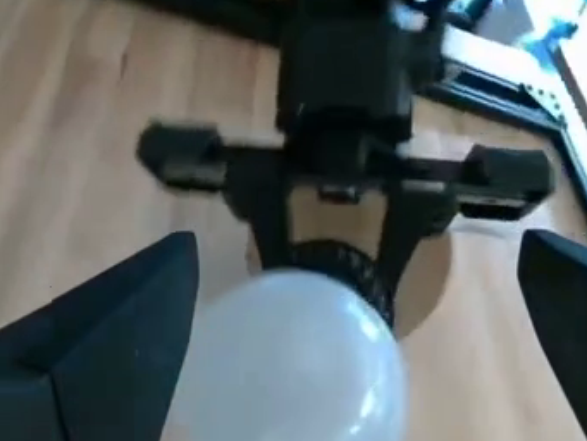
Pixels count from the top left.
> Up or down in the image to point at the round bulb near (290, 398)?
Down
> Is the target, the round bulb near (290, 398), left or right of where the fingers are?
Left
